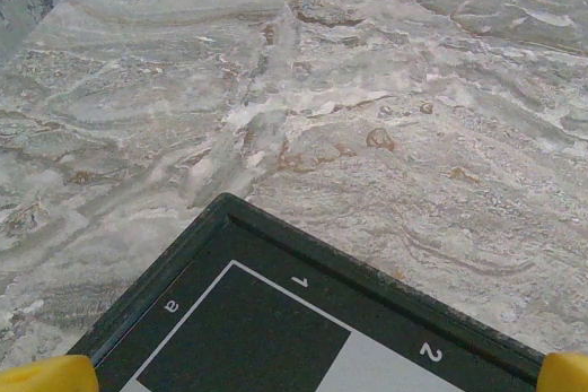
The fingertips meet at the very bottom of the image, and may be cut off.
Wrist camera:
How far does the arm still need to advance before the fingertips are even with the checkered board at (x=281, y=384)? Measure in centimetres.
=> 1.1
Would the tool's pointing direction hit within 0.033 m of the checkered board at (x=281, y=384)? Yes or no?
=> yes
